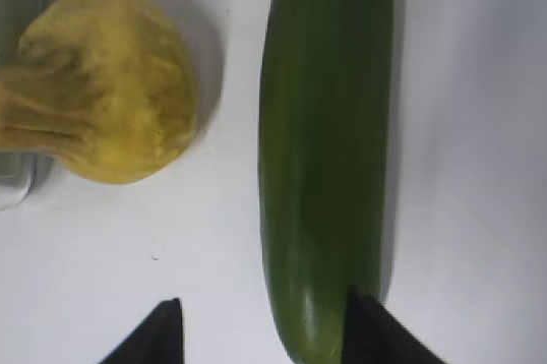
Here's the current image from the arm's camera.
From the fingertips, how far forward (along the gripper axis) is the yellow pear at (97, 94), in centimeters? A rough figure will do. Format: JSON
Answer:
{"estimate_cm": 8}
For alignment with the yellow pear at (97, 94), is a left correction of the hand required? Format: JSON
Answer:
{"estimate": true}
